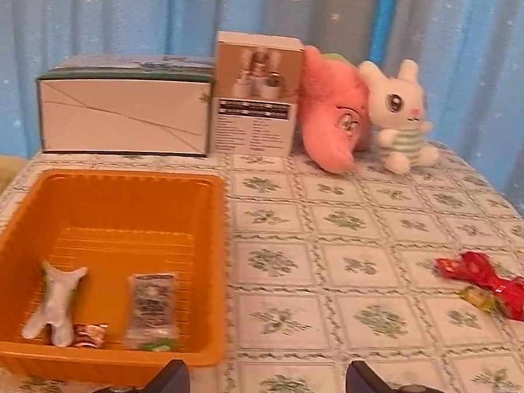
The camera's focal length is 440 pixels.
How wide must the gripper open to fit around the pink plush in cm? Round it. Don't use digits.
Eleven centimetres
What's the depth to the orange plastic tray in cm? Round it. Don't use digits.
Forty-nine centimetres
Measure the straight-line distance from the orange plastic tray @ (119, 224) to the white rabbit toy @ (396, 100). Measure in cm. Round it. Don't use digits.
Forty-six centimetres
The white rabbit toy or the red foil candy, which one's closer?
The red foil candy
